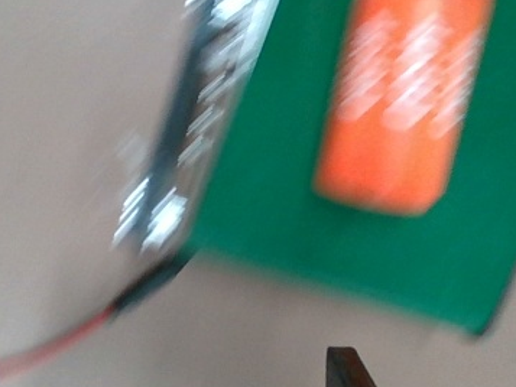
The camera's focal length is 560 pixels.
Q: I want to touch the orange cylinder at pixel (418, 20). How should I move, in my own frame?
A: Right 3.7 inches, then up 4.2 inches, then forward 2.4 inches.
